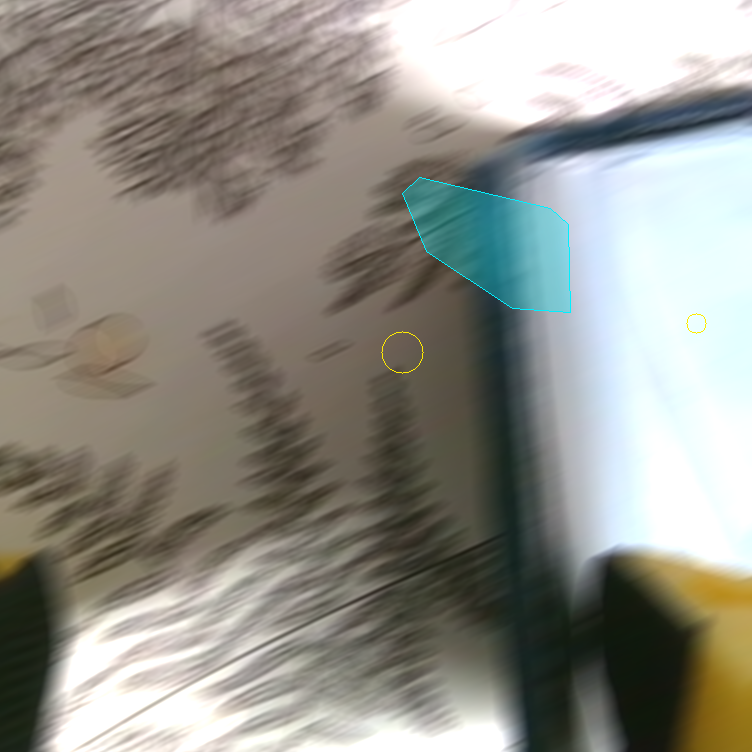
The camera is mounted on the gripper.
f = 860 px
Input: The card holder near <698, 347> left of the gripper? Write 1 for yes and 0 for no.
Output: 0
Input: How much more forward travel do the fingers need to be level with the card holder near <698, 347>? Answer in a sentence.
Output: That'd be 2.3 inches.
